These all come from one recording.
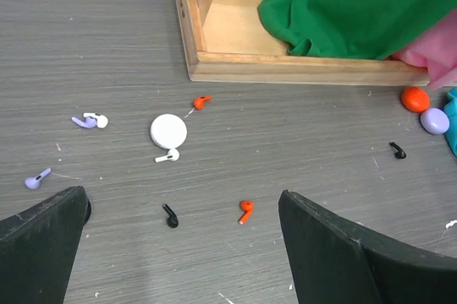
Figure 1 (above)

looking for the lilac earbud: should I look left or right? left
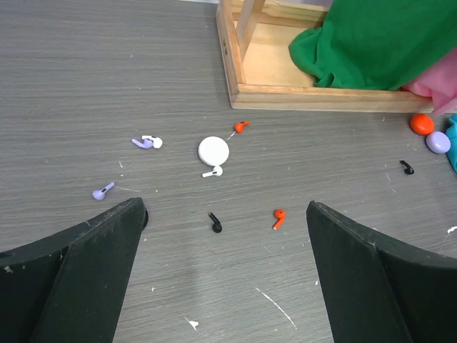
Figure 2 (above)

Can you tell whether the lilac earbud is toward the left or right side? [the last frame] left
